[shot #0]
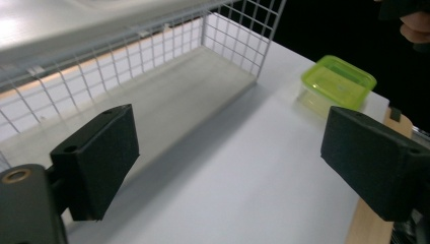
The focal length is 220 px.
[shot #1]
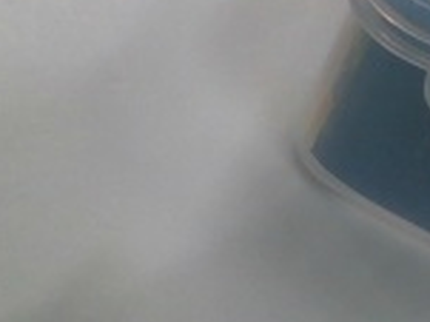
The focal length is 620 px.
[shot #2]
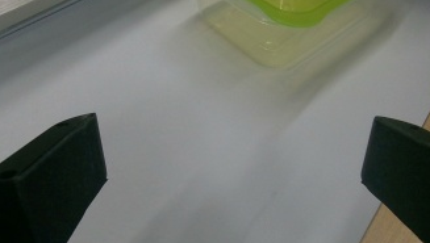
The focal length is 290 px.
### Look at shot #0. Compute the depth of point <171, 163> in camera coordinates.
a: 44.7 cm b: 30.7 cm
b

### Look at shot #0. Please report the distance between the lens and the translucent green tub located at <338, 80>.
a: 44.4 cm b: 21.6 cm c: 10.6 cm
a

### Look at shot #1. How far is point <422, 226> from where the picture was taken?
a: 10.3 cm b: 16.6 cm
b

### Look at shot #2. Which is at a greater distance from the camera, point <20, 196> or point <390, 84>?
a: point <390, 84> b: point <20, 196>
a

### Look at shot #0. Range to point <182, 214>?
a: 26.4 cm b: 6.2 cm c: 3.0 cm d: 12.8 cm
a

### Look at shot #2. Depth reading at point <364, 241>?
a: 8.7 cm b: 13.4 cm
b

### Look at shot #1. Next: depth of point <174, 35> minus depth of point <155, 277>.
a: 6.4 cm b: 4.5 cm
b

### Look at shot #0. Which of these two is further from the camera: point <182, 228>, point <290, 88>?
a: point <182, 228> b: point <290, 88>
b

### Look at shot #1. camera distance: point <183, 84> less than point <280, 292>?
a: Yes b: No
b

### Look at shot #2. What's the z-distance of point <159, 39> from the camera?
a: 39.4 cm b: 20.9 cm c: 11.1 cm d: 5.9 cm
b

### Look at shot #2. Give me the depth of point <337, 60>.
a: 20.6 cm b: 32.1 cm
a

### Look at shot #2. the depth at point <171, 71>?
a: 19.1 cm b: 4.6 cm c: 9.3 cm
a

